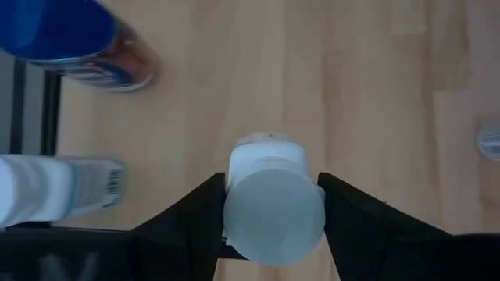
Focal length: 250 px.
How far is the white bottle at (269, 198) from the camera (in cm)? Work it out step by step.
Real size ≈ 3.5 cm
Opposite edges: (226, 194), (324, 205)
Apparent size = √((324 - 226)² + (205 - 194)²) = 99 px
Distance = focal length · real size / apparent size = 250 · 3.5 / 99 = 8.8 cm
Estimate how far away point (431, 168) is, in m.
0.32
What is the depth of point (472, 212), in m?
0.31
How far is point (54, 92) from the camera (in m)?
0.36
